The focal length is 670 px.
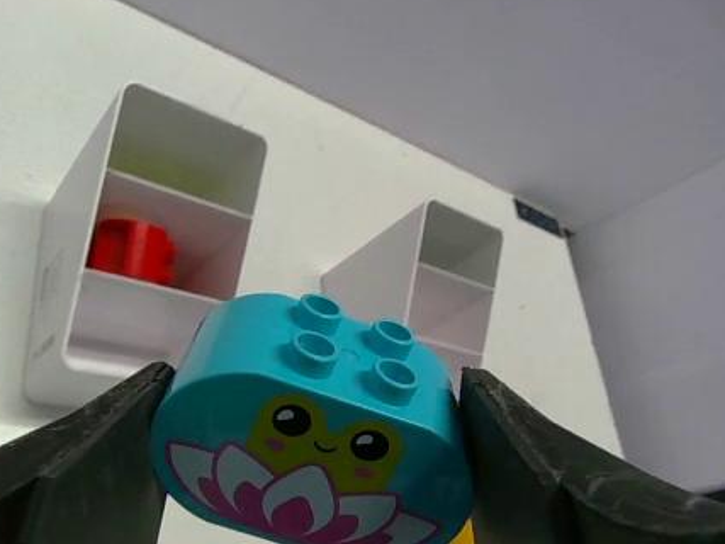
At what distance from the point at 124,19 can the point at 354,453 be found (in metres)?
0.548

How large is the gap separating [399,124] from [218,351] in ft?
2.185

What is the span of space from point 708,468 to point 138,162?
74.2 centimetres

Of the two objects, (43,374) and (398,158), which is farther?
(398,158)

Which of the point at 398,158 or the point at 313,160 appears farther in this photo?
the point at 398,158

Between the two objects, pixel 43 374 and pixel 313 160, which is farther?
pixel 313 160

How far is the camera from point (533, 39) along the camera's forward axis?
26.21 inches

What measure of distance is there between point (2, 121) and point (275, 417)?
42.8 centimetres

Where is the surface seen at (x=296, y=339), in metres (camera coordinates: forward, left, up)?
(0.119, 0.012, -0.012)

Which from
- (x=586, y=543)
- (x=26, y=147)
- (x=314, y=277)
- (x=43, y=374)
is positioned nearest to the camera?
(x=586, y=543)

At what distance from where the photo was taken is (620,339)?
929 mm

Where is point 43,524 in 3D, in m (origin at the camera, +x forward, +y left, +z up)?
(0.079, 0.039, -0.031)

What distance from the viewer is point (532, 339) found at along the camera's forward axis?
0.791m

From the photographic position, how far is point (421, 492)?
4.74 inches

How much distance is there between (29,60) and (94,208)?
0.209 meters

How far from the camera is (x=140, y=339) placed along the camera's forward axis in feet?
1.406

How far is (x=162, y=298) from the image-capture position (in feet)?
1.251

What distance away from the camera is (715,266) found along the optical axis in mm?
859

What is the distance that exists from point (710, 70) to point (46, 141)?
66.2 cm

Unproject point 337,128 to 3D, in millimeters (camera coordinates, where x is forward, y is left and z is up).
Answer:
(704, 27, 149)

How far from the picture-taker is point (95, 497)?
9.6 cm

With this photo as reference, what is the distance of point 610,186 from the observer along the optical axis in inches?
36.21

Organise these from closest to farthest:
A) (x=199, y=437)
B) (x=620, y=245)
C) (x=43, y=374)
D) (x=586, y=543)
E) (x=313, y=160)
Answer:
(x=586, y=543)
(x=199, y=437)
(x=43, y=374)
(x=313, y=160)
(x=620, y=245)
